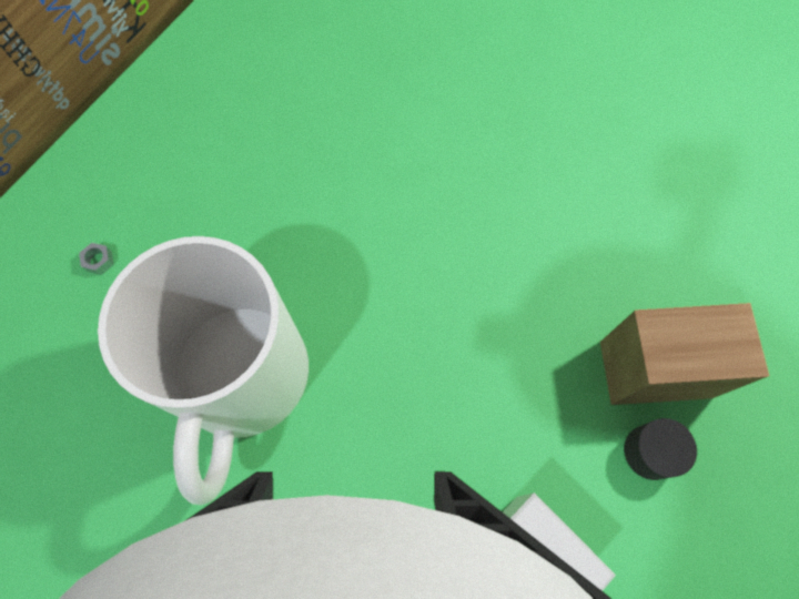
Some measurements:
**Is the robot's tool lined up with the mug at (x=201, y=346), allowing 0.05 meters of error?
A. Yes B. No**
B.

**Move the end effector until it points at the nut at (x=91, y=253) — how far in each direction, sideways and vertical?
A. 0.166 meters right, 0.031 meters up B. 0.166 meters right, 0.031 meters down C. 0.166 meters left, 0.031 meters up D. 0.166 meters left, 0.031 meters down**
C.

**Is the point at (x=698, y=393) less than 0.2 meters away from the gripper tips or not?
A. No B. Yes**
A.

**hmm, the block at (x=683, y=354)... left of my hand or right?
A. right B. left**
A.

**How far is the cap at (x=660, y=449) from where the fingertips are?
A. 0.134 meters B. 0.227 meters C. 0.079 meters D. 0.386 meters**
B.

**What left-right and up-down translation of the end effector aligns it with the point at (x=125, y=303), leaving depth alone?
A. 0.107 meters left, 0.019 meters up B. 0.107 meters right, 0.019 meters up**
A.

